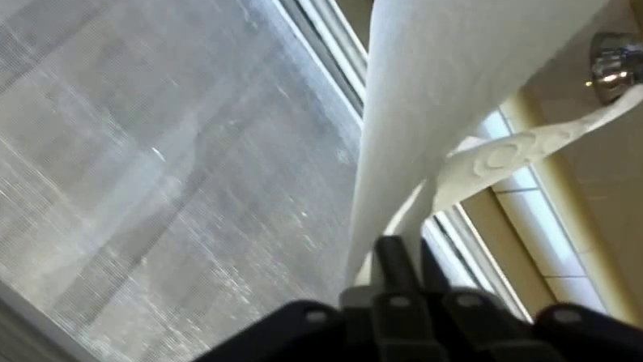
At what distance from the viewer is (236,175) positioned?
17.87 inches

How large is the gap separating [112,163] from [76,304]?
0.096 m

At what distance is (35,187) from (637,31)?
54.5 centimetres

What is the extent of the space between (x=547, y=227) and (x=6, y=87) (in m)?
0.424

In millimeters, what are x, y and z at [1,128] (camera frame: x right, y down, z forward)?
(-195, -32, 353)

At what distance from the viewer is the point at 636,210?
60.8 cm

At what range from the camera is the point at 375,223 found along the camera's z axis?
168mm

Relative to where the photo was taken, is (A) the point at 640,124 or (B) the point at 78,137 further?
(A) the point at 640,124

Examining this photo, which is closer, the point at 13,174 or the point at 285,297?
the point at 13,174

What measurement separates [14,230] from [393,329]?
31.0cm

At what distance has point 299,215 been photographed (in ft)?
1.598

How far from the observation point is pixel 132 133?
0.406 m

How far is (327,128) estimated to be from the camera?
0.511m

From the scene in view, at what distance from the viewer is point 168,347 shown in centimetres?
40.8

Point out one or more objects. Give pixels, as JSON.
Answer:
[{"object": "tissue paper", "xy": [470, 30]}]

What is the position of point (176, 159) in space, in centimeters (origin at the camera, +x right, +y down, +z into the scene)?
(-10.5, -1.5, 42.4)

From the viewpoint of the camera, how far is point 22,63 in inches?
14.39

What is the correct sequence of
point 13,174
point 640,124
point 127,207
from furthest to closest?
point 640,124
point 127,207
point 13,174
